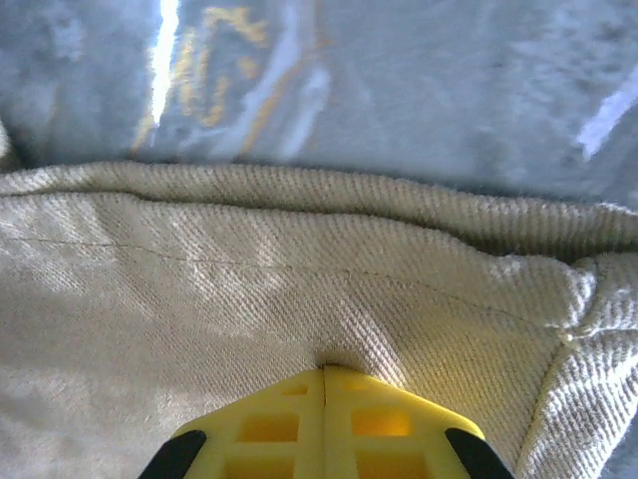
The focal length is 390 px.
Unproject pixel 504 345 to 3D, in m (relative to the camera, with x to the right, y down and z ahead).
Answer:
(0.035, 0.020, 0.072)

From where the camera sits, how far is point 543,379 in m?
0.072

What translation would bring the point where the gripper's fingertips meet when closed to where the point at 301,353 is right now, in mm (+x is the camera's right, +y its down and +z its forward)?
(-5, -10, -6)

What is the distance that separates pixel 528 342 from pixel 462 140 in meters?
0.039

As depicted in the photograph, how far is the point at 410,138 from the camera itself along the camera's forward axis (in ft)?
0.209

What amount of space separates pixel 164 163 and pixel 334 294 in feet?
0.139

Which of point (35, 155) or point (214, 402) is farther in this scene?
point (214, 402)

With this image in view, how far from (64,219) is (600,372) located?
0.107 m

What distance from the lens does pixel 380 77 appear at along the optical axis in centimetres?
6.0

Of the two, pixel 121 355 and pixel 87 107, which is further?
pixel 121 355

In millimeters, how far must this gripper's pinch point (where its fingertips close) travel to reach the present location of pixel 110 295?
57

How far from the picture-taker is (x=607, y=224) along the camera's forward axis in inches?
2.41

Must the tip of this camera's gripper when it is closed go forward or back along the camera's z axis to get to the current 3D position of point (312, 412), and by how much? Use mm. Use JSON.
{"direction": "back", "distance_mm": 24}

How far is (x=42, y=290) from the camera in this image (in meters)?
0.098

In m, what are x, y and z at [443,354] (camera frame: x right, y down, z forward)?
(0.025, 0.023, 0.078)

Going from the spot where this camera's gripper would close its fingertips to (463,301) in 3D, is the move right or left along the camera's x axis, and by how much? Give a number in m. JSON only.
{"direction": "right", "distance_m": 0.025}

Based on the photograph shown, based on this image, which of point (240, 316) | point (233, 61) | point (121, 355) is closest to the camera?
point (233, 61)

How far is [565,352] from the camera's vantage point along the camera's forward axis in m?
0.068

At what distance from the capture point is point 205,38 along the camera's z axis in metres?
0.063

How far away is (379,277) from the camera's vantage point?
0.074 metres

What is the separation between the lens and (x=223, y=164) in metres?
0.073

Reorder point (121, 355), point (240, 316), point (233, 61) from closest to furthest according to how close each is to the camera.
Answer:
point (233, 61) → point (240, 316) → point (121, 355)

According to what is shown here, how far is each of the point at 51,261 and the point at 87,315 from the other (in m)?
0.018

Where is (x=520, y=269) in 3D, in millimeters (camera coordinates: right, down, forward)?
(34, 5, 65)

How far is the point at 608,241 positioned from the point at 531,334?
0.79 inches
